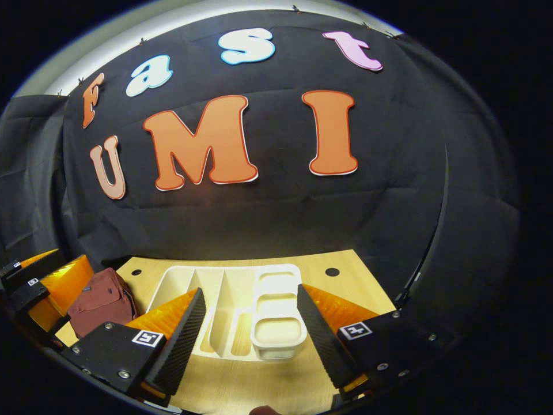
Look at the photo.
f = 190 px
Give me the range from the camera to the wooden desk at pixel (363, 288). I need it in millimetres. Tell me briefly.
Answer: Along the camera's viewing axis, the wooden desk at pixel (363, 288) is 515 mm out.
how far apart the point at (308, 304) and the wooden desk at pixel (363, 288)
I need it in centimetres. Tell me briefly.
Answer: distance from the point at (308, 304) to the wooden desk at pixel (363, 288) is roughly 52.2 cm
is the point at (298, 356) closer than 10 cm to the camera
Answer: No.
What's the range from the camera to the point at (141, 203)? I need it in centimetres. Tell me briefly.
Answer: The point at (141, 203) appears at a camera distance of 54.5 cm.
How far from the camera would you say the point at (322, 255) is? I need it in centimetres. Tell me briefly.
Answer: The point at (322, 255) lies at roughly 69.7 cm from the camera.
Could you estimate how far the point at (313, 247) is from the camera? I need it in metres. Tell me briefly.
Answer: Along the camera's viewing axis, the point at (313, 247) is 0.662 m out.
